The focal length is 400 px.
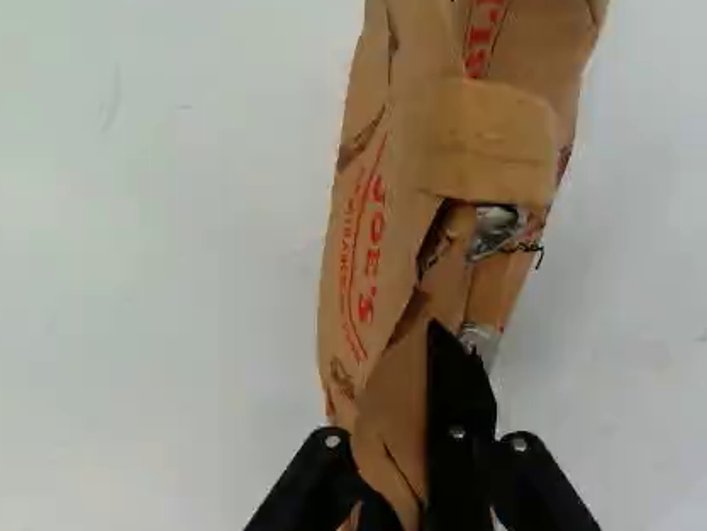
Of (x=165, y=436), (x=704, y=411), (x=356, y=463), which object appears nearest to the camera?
(x=356, y=463)

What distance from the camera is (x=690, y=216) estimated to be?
1.081 feet

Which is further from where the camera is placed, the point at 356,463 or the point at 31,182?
the point at 31,182

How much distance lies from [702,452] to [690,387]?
0.281ft

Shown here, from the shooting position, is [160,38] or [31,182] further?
[31,182]

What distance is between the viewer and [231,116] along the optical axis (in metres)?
0.384

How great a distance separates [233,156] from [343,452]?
325mm

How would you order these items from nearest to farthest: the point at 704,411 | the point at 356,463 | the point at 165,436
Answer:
the point at 356,463 < the point at 704,411 < the point at 165,436

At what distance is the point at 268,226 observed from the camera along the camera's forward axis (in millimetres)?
404

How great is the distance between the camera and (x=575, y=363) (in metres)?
0.384

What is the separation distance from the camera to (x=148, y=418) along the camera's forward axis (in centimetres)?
48.3

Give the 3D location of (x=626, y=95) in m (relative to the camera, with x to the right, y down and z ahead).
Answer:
(0.235, -0.148, 0.317)

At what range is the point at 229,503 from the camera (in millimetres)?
499

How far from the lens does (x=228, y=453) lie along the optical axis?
0.480 m

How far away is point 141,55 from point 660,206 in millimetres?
480

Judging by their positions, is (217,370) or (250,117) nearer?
(250,117)

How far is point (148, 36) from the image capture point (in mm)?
380

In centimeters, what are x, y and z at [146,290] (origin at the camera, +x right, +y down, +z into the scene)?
(-20.0, 2.6, 44.2)

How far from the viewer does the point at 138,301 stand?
44.7 centimetres

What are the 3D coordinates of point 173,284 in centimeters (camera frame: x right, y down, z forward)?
(-17.2, 1.9, 43.6)

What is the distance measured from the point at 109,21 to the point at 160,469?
45.3 centimetres

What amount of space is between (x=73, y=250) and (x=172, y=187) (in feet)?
0.399

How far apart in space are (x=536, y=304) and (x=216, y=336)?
32.5 centimetres
